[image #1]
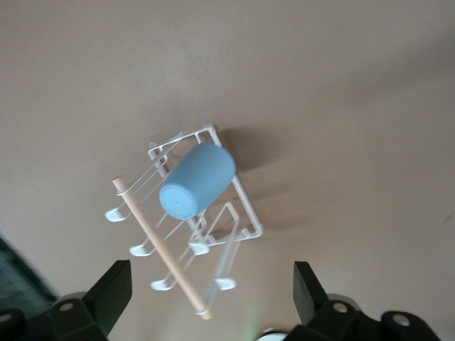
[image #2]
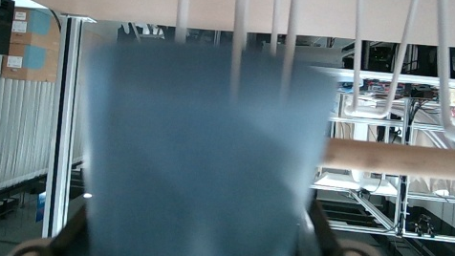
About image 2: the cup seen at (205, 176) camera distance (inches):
4
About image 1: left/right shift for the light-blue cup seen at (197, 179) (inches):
left: 1
